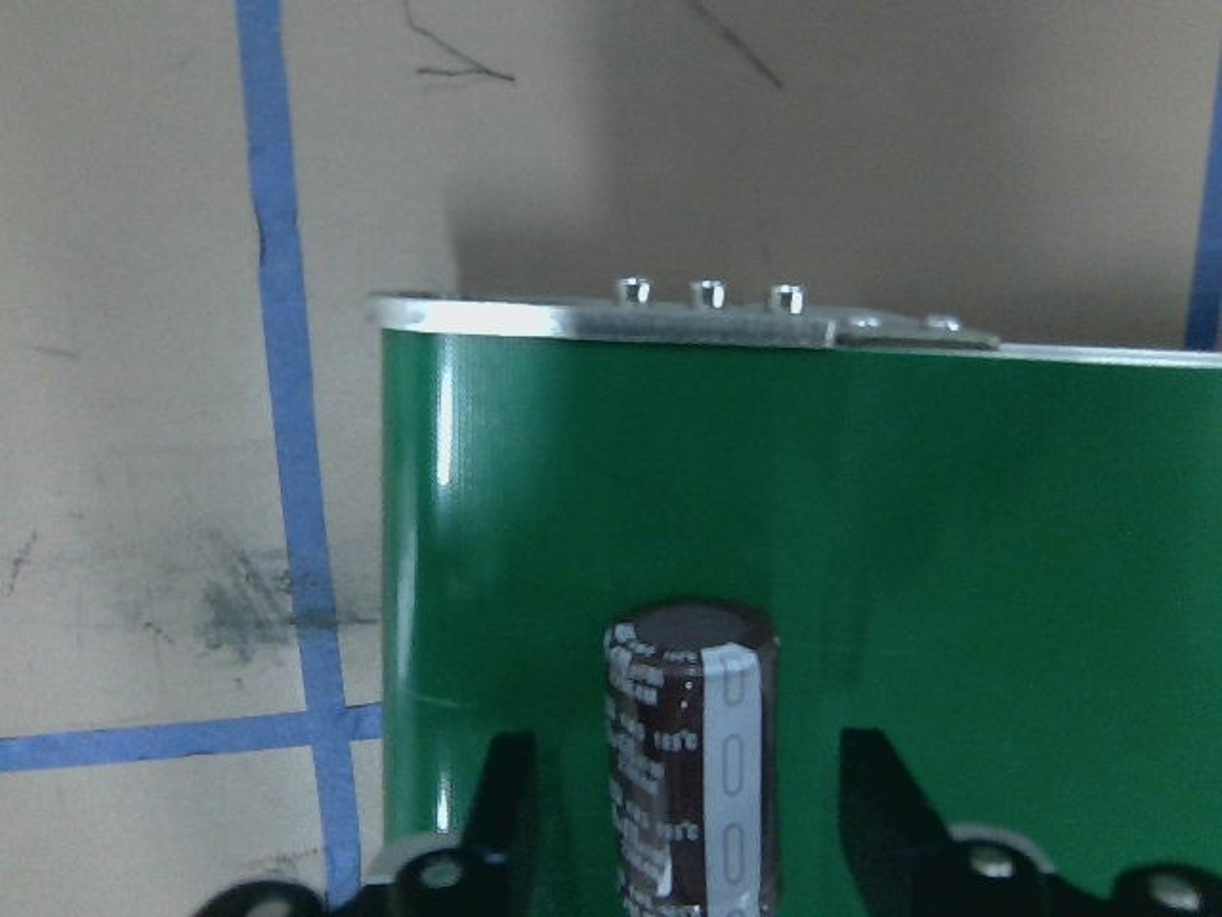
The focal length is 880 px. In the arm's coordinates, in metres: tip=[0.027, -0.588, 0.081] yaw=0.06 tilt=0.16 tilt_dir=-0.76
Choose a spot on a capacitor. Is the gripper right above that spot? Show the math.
Capacitor: pixel (690, 663)
Where the gripper would land: (684, 778)
Offset right in the image ≈ -0.001 m
Offset up in the image ≈ 0.024 m
Image right, in the arm's axes = (cos(yaw), sin(yaw)) = (cos(0.06), sin(0.06)) = (0.998, 0.060)
Image up, in the arm's axes = (-sin(yaw), cos(yaw)) = (-0.060, 0.998)
Move = offset right × image right + offset up × image up = -0.001 × (0.998, 0.060) + 0.024 × (-0.060, 0.998) = (-0.002, 0.024) m
New position = tip + move = (0.027, -0.588) + (-0.002, 0.024) = (0.025, -0.564) m
Length of the move = √((-0.002)² + 0.024²) = 0.024 m
Lined up (within 0.02 m)? 0.024 ≥ 0.02, so no
